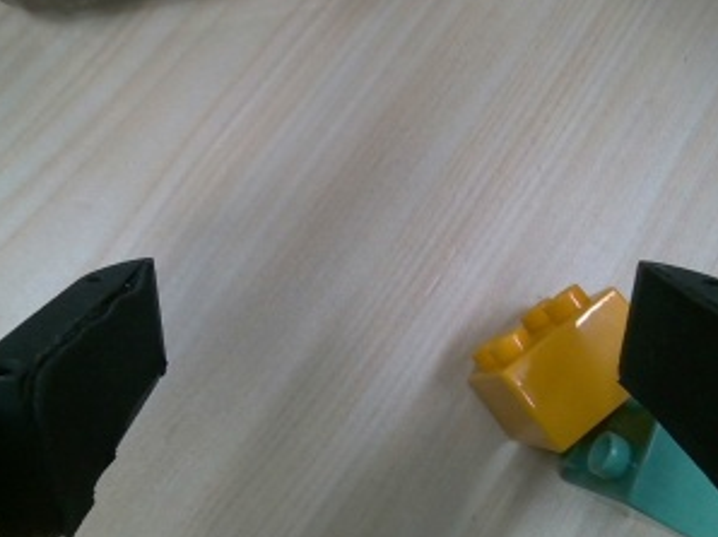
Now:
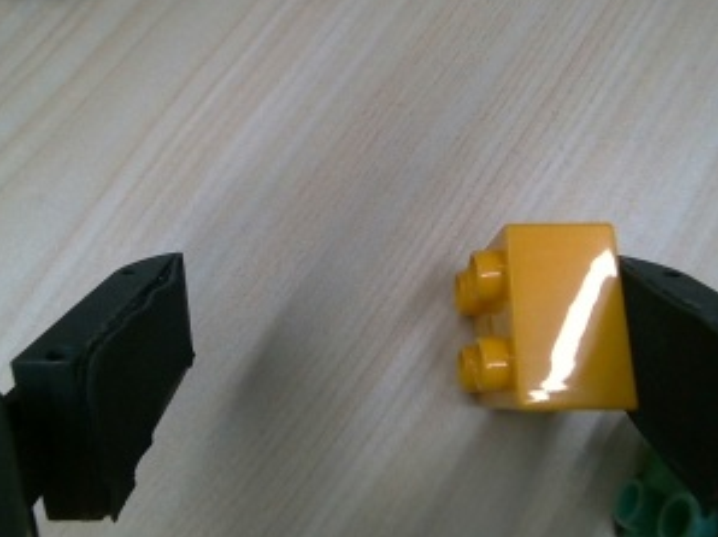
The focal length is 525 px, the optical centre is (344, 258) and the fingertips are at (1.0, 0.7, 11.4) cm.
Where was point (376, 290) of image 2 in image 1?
[381, 288]
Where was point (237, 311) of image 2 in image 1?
[262, 307]
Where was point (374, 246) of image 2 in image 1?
[380, 251]
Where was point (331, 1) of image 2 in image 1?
[341, 35]
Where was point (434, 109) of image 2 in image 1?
[431, 134]
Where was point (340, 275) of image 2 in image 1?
[351, 276]
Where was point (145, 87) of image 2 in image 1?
[178, 110]
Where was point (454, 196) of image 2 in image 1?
[447, 209]
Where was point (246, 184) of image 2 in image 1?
[269, 196]
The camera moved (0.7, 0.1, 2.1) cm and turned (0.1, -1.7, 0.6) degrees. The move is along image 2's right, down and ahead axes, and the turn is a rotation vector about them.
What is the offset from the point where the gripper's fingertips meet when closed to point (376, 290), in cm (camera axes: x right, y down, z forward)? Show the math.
In image 1: (381, 288)
Lens distortion: small
With the camera's turn undone = (381, 288) rotated by (-0.1, 1.7, -0.6) degrees = (397, 289)
Disparity in x = 397 - 376 = 21 px
Pixels from centre = 397 - 344 = 53 px
Depth = (focal length * move right - pixels from centre * move ahead) / disparity = (525 * 0.7 - 53 * 2.1) / 21 = (367.5 - 111.3) / 21 = 256.2 / 21 = 12.2 cm
Right of the camera = (x - centre x) * depth / focal length = (376 - 344) * 12.2 / 525 = 0.7 cm
Down from the camera = (y - centre y) * depth / focal length = (290 - 258) * 12.2 / 525 = 0.7 cm
Offset = (right, down, depth) - fingertips = (0.7, 0.7, 12.2) - (1.0, 0.7, 11.4) = (-0.3, 0.0, 0.8) cm
Between the fingers? maybe
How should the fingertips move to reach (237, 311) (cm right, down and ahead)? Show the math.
In image 1: (262, 307)
Lens distortion: small
With the camera's turn undone = (262, 307) rotated by (-0.1, 1.7, -0.6) degrees = (278, 308)
Disparity in x = 278 - 237 = 41 px
Pixels from centre = 278 - 344 = -66 px
Depth = (focal length * move right - pixels from centre * move ahead) / disparity = (525 * 0.7 - (-66) * 2.1) / 41 = (367.5 - (-138.6)) / 41 = 506.1 / 41 = 12.3 cm
Right of the camera = (x - centre x) * depth / focal length = (237 - 344) * 12.3 / 525 = -2.5 cm
Down from the camera = (y - centre y) * depth / focal length = (311 - 258) * 12.3 / 525 = 1.2 cm
Offset = (right, down, depth) - fingertips = (-2.5, 1.2, 12.3) - (1.0, 0.7, 11.4) = (-3.5, 0.5, 0.9) cm
Between the fingers? maybe
